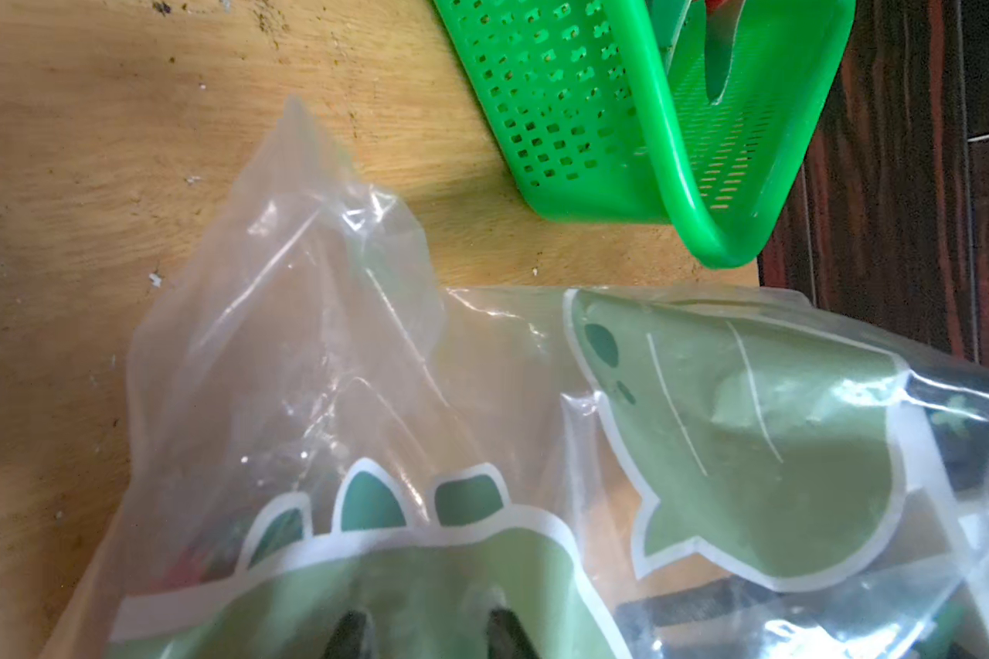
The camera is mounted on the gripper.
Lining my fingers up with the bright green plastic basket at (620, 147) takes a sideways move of 0.077 m to the right.
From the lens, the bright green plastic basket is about 0.200 m away.
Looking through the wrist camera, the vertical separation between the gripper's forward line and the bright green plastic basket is 0.060 m up.
